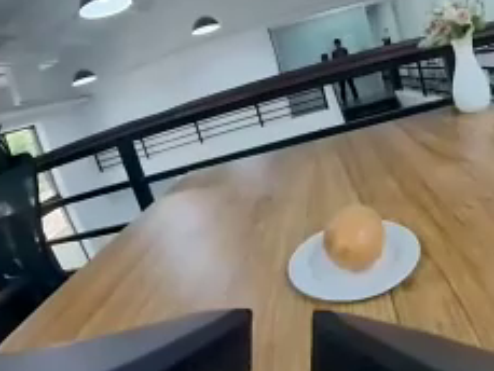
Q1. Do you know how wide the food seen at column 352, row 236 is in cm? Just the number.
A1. 6.9

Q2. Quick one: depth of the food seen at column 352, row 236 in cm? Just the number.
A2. 33.1

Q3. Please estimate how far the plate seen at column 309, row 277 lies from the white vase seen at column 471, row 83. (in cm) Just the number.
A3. 72.3

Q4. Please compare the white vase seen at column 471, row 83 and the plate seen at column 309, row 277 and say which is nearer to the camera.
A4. plate

